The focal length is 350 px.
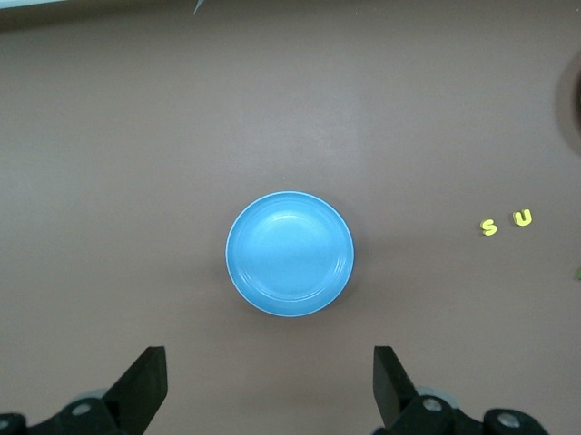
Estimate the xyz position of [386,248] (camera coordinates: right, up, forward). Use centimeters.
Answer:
(14.9, -4.4, 56.4)

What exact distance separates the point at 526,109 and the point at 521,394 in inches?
18.31

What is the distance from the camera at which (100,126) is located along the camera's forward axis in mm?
558

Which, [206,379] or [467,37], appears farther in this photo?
[206,379]

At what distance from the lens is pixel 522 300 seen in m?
0.57

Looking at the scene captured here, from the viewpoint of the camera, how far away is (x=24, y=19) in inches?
21.57

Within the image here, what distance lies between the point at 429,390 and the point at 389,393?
539 mm

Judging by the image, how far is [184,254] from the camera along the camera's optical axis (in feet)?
1.88

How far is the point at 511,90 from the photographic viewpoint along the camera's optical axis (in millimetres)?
536

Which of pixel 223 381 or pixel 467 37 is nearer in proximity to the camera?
pixel 467 37

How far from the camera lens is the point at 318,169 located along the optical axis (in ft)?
1.82

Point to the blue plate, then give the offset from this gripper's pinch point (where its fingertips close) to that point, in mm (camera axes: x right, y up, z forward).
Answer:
(290,254), offset (6, 10, 399)

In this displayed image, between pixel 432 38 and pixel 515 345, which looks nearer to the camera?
pixel 432 38

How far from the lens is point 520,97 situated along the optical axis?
1.759ft

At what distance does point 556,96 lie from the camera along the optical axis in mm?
534

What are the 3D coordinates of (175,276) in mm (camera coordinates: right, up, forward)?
(-194, -91, 578)

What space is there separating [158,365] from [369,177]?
46.5 cm

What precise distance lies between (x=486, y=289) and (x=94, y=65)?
0.72m
